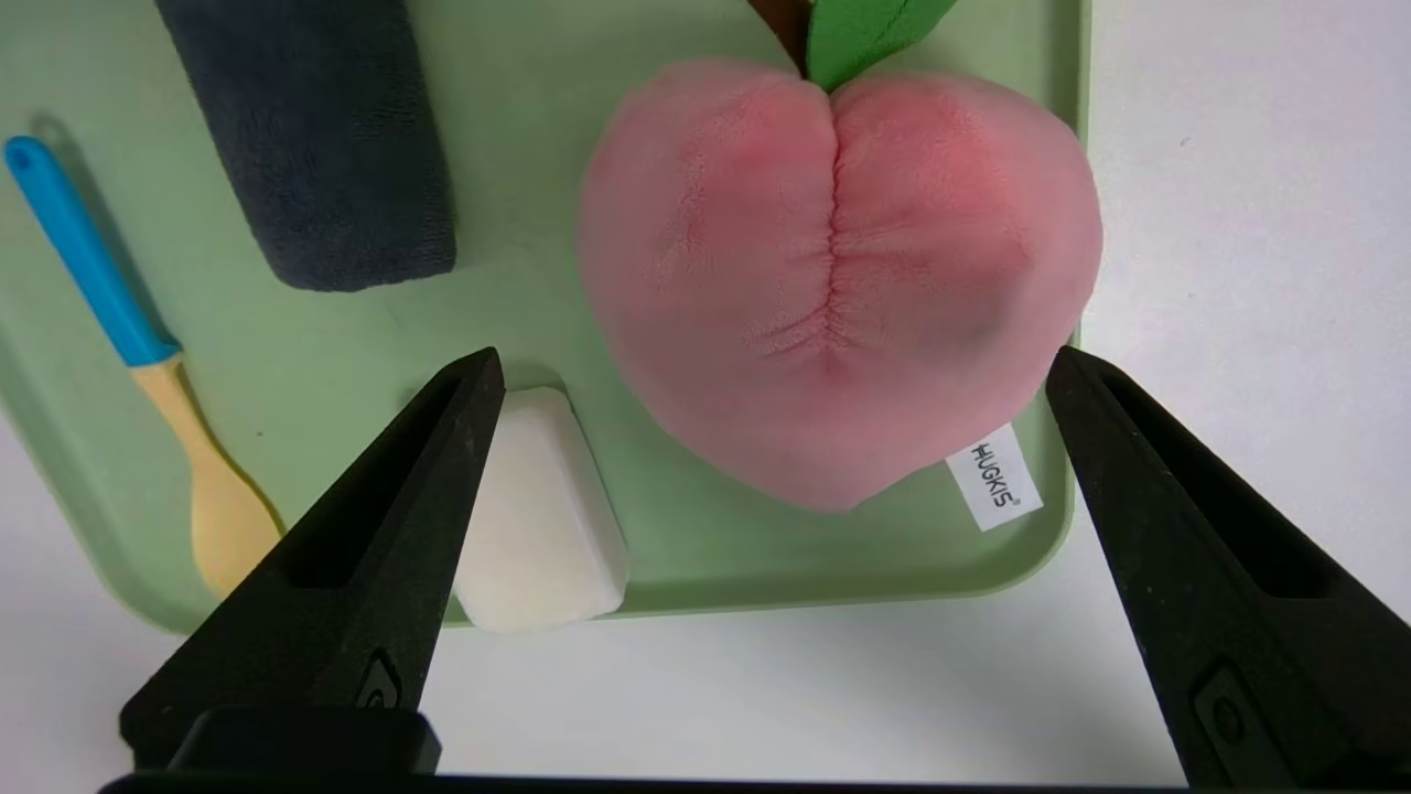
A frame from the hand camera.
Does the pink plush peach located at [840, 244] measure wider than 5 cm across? Yes
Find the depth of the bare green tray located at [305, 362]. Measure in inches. Roughly 10.2 in
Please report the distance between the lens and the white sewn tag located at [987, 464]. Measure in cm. Roughly 24.2 cm
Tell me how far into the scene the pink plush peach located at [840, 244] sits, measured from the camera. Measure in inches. Roughly 5.7 in
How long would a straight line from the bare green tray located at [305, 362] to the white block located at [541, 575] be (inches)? Roughly 4.6 in
